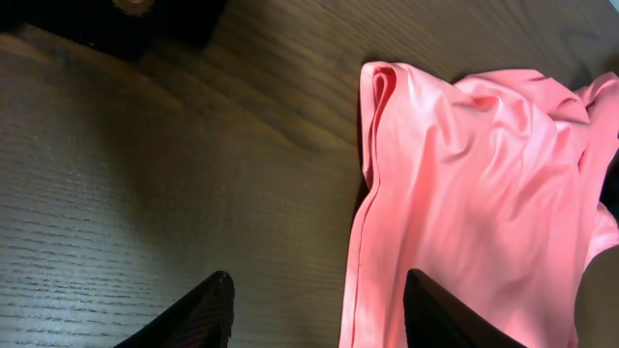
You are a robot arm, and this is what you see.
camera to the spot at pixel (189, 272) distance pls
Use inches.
7.5 inches

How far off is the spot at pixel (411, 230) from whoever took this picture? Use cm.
27.3 centimeters

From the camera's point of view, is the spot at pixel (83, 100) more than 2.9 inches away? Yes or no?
Yes

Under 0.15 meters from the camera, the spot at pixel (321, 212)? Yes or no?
No

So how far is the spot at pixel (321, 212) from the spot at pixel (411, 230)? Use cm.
9.0 centimeters

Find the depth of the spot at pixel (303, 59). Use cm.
22.1 centimeters

